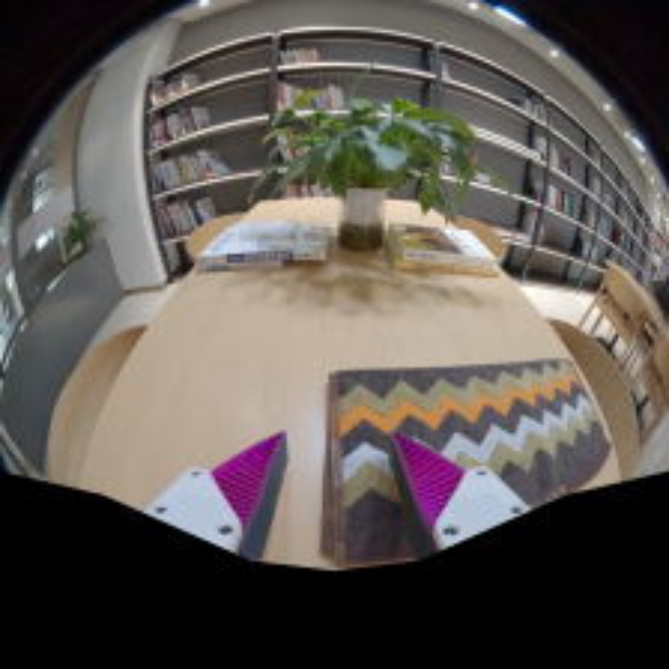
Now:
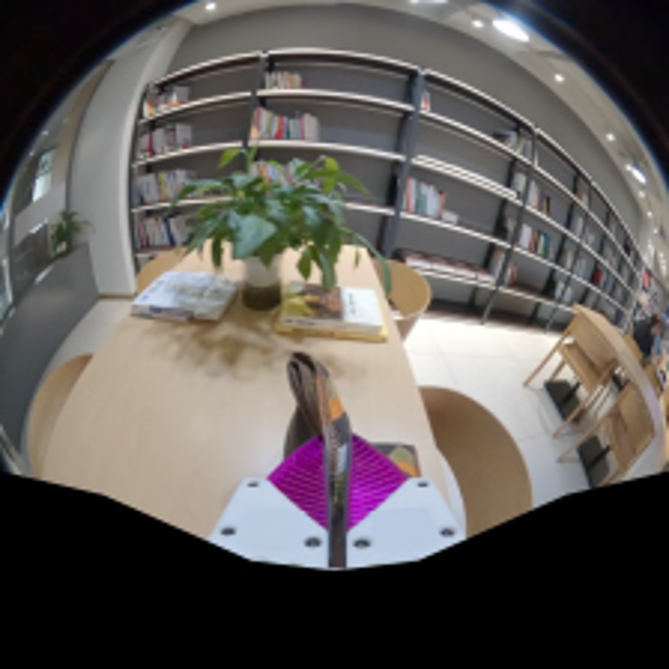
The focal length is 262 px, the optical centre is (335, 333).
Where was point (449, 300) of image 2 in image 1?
hidden
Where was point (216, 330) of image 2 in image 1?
[326, 270]
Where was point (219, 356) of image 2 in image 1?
[346, 294]
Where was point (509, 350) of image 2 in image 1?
[550, 308]
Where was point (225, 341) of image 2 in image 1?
[344, 280]
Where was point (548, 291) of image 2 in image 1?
[575, 250]
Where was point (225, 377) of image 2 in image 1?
[367, 314]
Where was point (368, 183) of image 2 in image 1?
hidden
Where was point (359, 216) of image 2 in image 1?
hidden
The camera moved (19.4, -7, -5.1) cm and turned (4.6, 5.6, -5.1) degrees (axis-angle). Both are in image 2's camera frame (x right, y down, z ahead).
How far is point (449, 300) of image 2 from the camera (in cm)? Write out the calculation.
Same point in image 1: hidden, so can't triangulate
Depth by eye ≈ 241.9 cm
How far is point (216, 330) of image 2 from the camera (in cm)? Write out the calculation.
Same point in image 1: (326, 270)
Lens distortion: too large to triangulate
Depth by eye ≈ 50.7 cm
